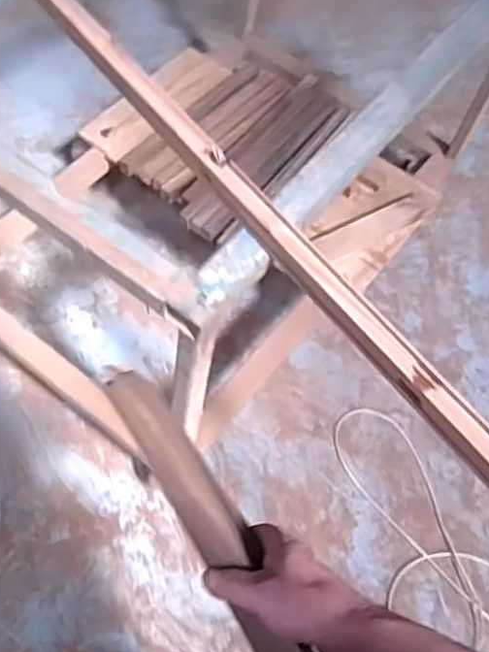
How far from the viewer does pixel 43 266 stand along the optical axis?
1.660m

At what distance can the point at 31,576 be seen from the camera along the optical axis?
1.246m

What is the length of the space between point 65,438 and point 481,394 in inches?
38.95

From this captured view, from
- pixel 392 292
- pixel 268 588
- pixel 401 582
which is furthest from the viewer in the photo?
pixel 392 292

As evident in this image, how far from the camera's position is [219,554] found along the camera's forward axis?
50.8cm

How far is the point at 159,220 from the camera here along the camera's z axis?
1.747m

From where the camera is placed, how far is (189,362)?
849 mm

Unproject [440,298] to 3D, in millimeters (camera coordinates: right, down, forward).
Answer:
(494, -65, 1757)

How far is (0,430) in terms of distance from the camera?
1402mm

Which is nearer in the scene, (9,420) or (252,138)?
(9,420)

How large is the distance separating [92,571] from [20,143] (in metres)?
1.211

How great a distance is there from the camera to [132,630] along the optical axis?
1218 millimetres

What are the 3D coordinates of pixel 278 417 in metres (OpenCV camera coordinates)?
(0.076, 0.214, 1.513)

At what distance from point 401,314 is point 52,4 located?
1.091 meters

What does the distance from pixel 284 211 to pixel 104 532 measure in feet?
2.646

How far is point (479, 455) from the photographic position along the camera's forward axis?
705 millimetres

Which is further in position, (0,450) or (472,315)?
(472,315)

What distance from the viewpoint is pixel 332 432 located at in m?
1.514

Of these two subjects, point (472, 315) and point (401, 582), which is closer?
point (401, 582)

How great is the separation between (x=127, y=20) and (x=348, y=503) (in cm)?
165.9

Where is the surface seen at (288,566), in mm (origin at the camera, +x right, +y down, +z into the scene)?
(32, 176, 474)

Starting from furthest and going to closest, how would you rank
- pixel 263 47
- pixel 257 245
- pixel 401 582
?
pixel 263 47, pixel 401 582, pixel 257 245

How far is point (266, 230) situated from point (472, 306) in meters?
1.087
